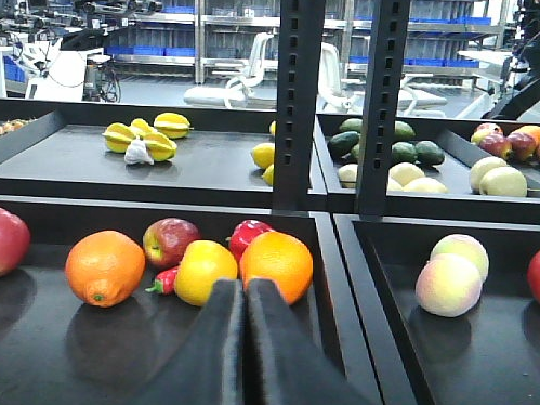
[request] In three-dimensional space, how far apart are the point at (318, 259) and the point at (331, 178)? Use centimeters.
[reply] I'd say 29.5 centimeters.
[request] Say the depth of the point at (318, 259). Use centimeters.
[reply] 71.0 centimeters from the camera.
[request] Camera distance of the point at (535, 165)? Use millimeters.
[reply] Looks like 1368 millimeters.
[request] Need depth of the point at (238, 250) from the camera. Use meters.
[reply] About 0.725 meters.
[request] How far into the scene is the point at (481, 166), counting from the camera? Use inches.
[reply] 43.7 inches from the camera.
